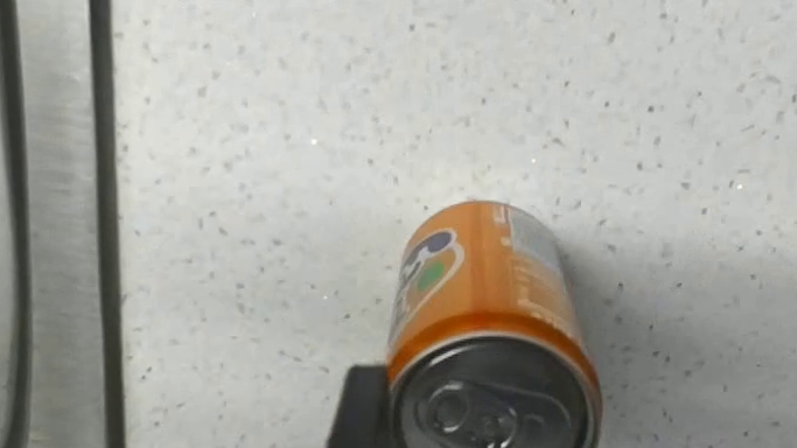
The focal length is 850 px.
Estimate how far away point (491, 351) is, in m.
0.201
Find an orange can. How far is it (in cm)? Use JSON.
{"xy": [489, 358], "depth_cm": 20.2}
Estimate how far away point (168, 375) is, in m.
0.321
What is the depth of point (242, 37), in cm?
27.2
